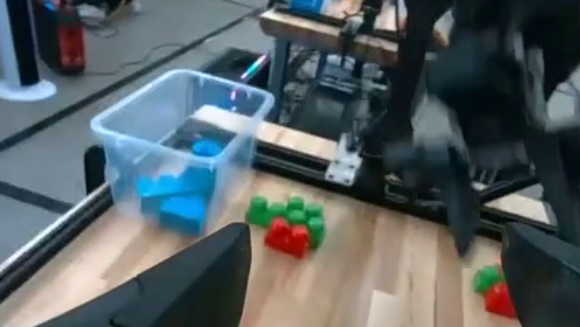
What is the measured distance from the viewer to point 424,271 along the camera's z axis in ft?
2.180

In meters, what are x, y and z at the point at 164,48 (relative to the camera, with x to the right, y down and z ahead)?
(-1.001, -0.931, 3.730)

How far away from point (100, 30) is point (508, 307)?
3.912 m

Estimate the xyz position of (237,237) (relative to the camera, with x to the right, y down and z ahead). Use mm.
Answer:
(-11, 16, 98)

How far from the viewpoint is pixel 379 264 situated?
66.8cm

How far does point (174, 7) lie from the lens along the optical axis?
472.2cm

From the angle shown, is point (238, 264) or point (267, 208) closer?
point (238, 264)

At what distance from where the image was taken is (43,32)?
2.983 meters

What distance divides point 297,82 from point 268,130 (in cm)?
187.9

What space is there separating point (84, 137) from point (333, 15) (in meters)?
1.451

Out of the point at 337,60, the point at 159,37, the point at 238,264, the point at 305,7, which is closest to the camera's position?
the point at 238,264

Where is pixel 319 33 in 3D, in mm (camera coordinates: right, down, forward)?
(124, -529, 1807)

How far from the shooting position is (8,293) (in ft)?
1.781

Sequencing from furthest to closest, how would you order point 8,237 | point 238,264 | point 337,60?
1. point 337,60
2. point 8,237
3. point 238,264

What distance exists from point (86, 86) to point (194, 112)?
241.5cm

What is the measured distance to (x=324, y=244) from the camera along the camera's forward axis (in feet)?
2.271

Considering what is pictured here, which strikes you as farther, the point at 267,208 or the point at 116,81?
the point at 116,81

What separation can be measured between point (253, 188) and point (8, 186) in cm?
166.5

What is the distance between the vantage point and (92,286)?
568mm

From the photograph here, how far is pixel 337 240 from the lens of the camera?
2.303ft

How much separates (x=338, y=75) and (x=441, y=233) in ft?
7.476

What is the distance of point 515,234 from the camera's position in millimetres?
96

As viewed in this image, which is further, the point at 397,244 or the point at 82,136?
the point at 82,136
